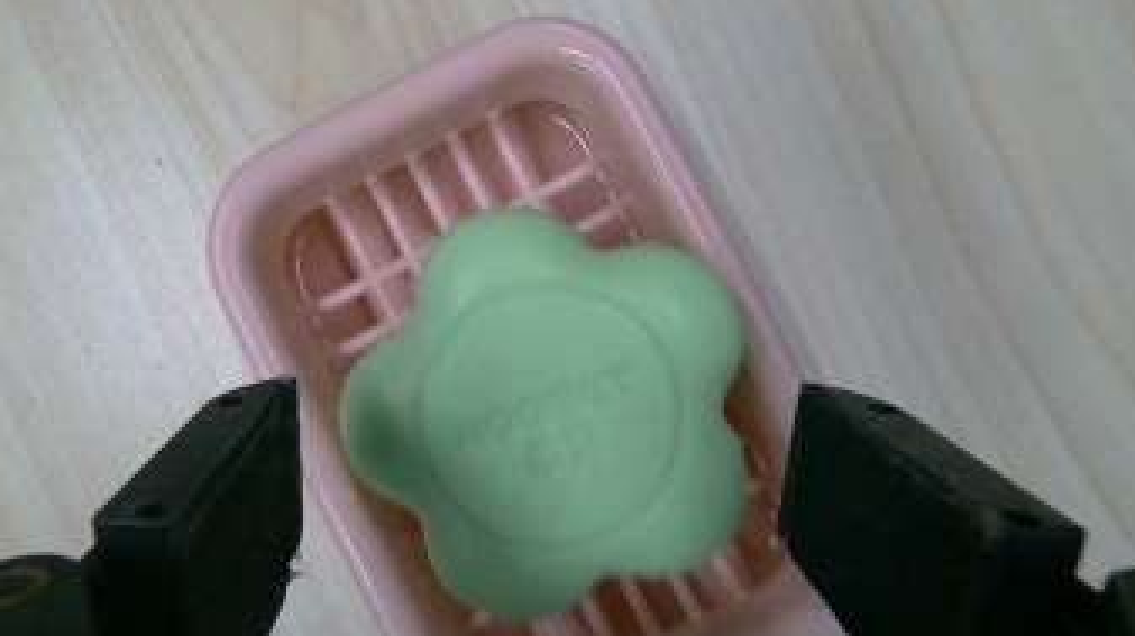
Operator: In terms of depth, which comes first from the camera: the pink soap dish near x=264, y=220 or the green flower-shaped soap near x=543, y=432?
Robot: the green flower-shaped soap
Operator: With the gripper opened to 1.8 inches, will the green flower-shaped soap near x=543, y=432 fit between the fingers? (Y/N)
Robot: N
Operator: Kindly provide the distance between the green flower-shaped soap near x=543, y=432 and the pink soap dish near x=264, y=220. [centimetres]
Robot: 6.3 centimetres
